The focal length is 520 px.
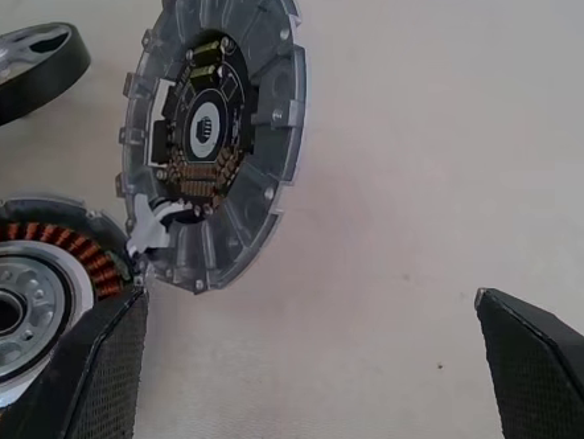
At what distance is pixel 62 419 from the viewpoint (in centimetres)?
6.0

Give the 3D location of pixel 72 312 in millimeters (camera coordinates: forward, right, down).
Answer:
(117, -51, 22)

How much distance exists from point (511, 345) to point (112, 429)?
6.3 centimetres

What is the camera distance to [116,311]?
8.6 cm

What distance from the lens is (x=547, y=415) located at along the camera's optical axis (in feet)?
0.249

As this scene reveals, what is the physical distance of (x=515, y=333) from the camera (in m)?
0.084

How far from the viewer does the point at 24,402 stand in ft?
0.206

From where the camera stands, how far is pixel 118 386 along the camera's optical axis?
0.077 metres

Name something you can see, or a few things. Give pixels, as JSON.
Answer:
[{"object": "lid", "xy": [216, 118]}]

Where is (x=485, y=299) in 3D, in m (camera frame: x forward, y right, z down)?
(0.097, 0.035, 0.015)

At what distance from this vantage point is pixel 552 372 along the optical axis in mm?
74

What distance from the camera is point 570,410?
70 mm
